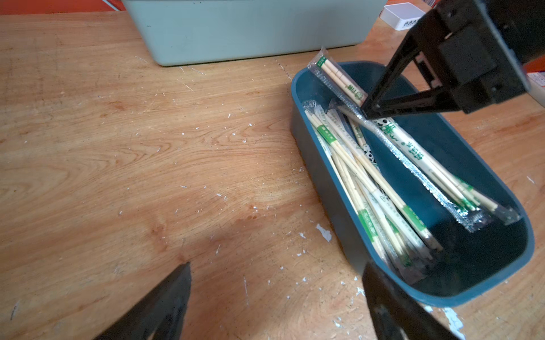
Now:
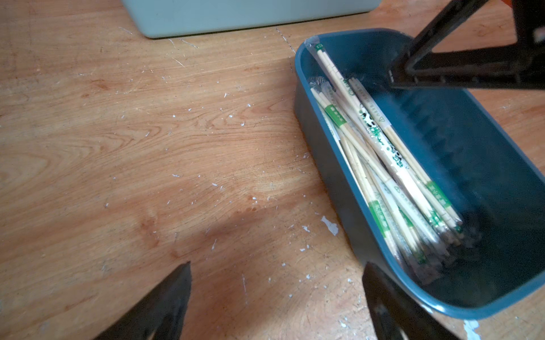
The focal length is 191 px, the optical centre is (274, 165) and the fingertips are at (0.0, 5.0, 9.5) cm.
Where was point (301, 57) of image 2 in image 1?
[296, 83]
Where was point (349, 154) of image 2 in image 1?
[340, 167]
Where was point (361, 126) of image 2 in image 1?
[349, 144]
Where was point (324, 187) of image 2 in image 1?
[318, 198]
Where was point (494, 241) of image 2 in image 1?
[471, 246]
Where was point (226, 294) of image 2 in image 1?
[229, 295]
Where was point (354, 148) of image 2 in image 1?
[344, 163]
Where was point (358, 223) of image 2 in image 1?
[348, 229]
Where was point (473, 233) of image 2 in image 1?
[453, 239]
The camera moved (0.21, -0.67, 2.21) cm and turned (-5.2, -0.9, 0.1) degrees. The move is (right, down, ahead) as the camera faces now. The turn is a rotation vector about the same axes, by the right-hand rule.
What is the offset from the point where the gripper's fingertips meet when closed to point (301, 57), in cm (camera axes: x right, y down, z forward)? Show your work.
Match in image 1: (296, 83)
Lens distortion: small
Without the rotation = (296, 83) rotated by (5.2, 0.9, -0.1) degrees = (300, 61)
Shift in y = 61 - 57 = 4 px, too small to triangulate
Estimated depth: about 19.0 cm
Right of the camera: about 2.6 cm
Down from the camera: about -10.0 cm
Offset = (right, down, depth) - fingertips = (2.6, -10.0, 19.0) - (0.0, 5.0, 9.5) = (2.6, -15.0, 9.5) cm
Between the fingers? no
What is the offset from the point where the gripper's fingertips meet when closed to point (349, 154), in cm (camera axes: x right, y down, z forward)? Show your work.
Match in image 1: (340, 167)
Lens distortion: small
Without the rotation = (340, 167) rotated by (5.2, 0.9, -0.1) degrees = (344, 149)
Shift in x = 344 - 349 = -5 px, too small to triangulate
Estimated depth: about 21.1 cm
Right of the camera = (x - centre x) * depth / focal length = (349 - 274) * 21.1 / 191 = 8.3 cm
Down from the camera = (y - centre y) * depth / focal length = (154 - 165) * 21.1 / 191 = -1.2 cm
Offset = (right, down, depth) - fingertips = (8.3, -1.2, 21.1) - (0.0, 5.0, 9.5) = (8.3, -6.2, 11.6) cm
Between the fingers? no
